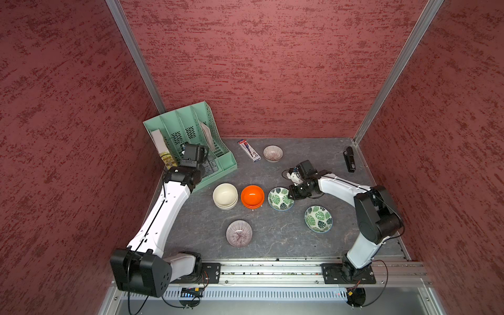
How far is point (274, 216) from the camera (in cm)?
91.0
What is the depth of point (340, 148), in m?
1.19
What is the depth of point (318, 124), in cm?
118.8
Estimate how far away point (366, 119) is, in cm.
112.9
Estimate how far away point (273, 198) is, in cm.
94.9
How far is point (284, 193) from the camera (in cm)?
94.9
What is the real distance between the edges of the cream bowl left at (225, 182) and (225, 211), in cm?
13.1
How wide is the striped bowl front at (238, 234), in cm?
10.9
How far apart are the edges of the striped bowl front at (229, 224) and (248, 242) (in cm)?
11.3
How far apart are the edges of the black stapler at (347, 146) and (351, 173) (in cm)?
16.3
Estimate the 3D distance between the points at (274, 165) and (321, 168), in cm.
26.9
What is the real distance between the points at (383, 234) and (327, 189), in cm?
20.6
